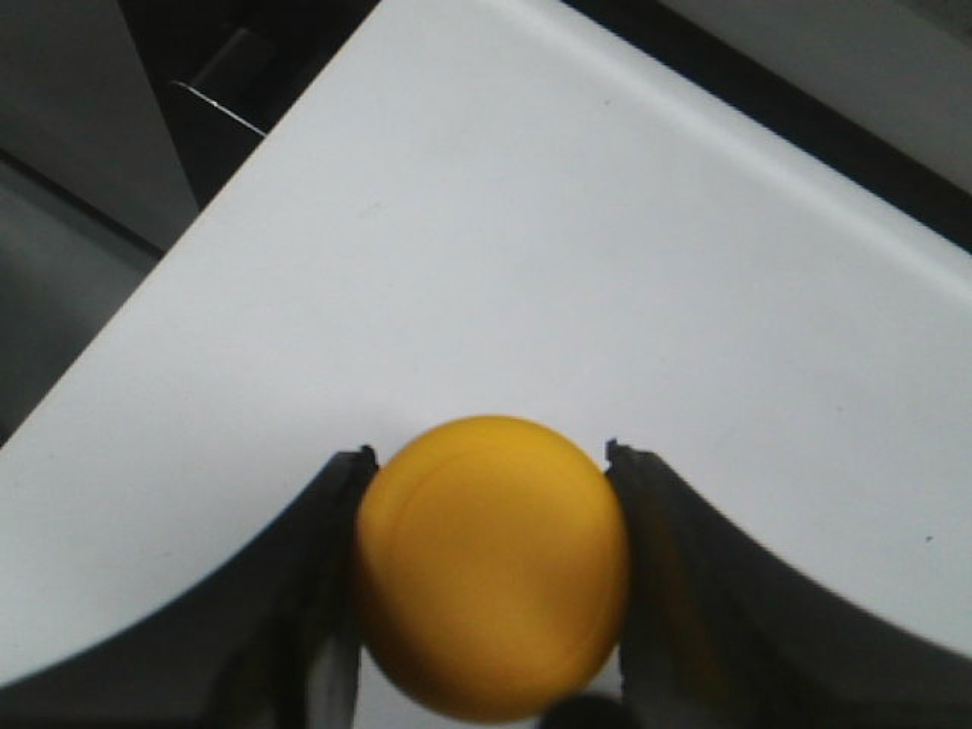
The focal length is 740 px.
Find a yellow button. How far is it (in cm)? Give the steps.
Position in the image: (491, 545)
Endpoints: (356, 568), (628, 568)
Apparent size = 628 - 356 = 272 px
True size ~ 3.7 cm
Depth = focal length * true size / apparent size = 740 * 3.7 / 272 = 10.1 cm
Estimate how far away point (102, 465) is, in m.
0.162
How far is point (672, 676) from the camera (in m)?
0.089
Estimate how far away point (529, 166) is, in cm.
20.4
